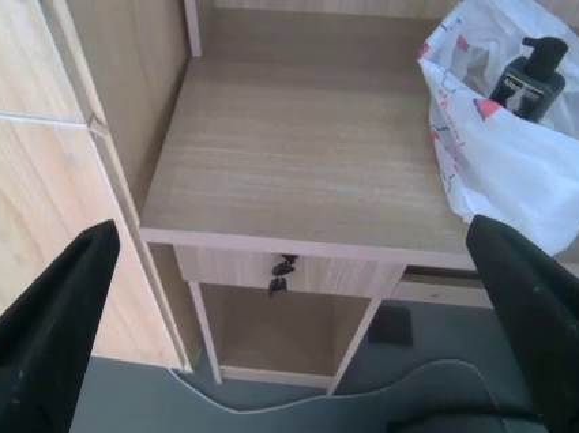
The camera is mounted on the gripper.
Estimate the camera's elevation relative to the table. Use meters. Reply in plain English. It's 0.415 m up.
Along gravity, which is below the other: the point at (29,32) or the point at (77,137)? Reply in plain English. It's the point at (77,137).
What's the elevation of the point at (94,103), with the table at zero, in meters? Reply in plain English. Its height is 0.121 m.
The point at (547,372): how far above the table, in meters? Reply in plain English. Its height is 0.322 m.
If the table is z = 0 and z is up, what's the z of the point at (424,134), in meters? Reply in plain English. Its height is 0.000 m.
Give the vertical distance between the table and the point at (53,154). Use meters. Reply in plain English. Its height is 0.059 m.
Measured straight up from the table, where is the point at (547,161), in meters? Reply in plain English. It's 0.102 m up.
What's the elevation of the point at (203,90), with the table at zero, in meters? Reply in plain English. Its height is 0.000 m.
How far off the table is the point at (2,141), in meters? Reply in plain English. It's 0.071 m up.
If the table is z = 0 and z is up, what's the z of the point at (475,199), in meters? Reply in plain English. It's 0.035 m up.
